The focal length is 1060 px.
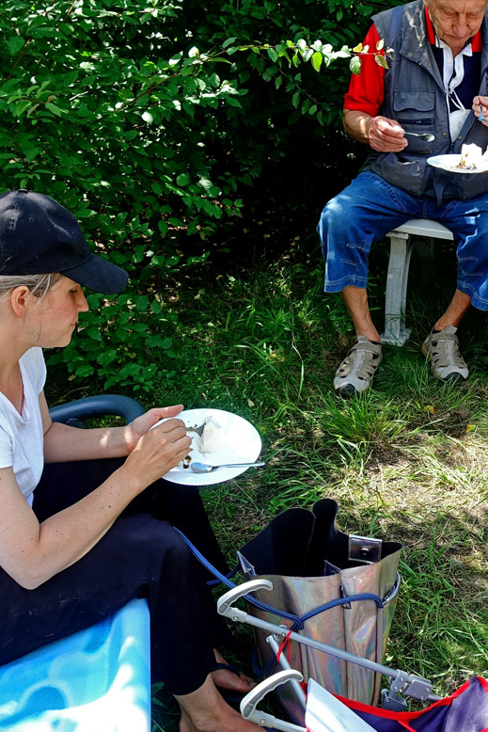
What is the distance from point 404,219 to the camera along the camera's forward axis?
14.9 ft

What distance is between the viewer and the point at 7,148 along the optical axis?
334 cm

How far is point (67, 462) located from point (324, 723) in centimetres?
111

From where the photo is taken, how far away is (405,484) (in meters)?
3.80

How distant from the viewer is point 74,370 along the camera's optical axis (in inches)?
147

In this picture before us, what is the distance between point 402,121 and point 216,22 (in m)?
0.97

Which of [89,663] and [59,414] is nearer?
[89,663]

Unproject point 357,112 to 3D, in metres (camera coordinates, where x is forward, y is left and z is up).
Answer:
(4.54, -0.50, 1.11)

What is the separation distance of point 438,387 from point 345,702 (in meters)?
2.10

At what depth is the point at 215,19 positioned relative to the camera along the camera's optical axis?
4.66 meters

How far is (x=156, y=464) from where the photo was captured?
8.23 feet

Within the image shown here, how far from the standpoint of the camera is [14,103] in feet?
10.2

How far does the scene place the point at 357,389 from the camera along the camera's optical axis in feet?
14.1

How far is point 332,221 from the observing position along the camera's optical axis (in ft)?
14.6

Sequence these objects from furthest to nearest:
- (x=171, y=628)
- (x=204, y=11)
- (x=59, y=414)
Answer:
(x=204, y=11) > (x=59, y=414) > (x=171, y=628)

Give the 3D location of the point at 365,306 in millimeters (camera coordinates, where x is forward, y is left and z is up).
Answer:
(4458, -517, 255)

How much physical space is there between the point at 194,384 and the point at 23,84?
1.46 meters

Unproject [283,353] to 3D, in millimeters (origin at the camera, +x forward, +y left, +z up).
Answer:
(4547, -172, 56)

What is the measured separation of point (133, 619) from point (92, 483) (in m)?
0.52

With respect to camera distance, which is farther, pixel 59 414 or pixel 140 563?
pixel 59 414

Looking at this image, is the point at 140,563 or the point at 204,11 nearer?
the point at 140,563

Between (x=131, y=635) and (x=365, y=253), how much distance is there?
2.47 metres

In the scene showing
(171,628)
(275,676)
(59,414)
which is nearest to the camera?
(275,676)
